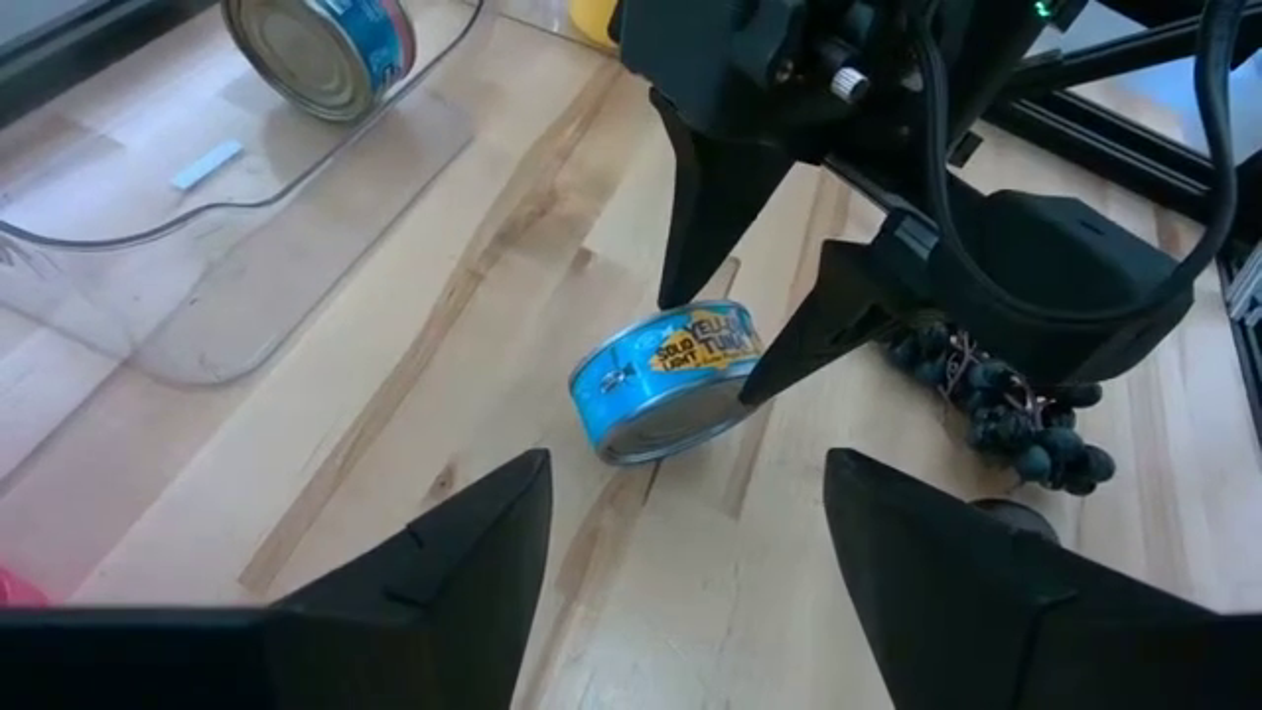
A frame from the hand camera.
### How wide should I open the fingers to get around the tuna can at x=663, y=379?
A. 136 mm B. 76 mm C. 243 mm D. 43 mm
B

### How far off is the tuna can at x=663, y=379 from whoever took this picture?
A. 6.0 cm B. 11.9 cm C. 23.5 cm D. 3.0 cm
C

